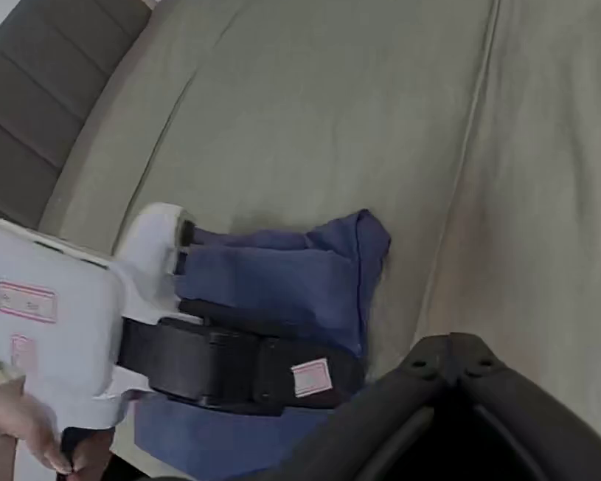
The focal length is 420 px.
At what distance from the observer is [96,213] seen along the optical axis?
671 mm

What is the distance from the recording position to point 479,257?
23.9 centimetres

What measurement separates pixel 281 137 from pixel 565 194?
28.0 cm

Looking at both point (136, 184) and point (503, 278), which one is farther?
point (136, 184)

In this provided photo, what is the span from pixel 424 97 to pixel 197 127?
0.337 meters

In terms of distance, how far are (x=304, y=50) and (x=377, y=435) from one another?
1.556 feet

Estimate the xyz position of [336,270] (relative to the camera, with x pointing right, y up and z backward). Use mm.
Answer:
(23, -19, -270)

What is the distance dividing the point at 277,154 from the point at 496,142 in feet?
0.713

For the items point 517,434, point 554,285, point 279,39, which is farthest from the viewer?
point 279,39

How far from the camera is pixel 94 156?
81.7cm

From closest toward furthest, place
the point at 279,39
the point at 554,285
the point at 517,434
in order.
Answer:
the point at 517,434 < the point at 554,285 < the point at 279,39

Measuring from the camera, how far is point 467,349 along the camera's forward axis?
0.093m

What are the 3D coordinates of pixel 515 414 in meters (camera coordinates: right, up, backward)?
(0.037, -0.034, -0.067)

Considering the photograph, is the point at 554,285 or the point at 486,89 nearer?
the point at 554,285

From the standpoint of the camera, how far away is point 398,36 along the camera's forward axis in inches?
14.70

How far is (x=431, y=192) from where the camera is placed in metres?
0.279

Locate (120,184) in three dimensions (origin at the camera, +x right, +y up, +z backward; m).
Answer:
(-0.293, 0.077, -0.648)

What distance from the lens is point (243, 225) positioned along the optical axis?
1.300 feet

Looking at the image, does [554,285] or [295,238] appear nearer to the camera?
[554,285]

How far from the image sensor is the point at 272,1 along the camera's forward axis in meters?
0.610

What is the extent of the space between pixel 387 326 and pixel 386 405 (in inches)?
7.44

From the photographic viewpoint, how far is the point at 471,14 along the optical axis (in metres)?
0.324

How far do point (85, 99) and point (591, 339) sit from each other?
122.2 cm
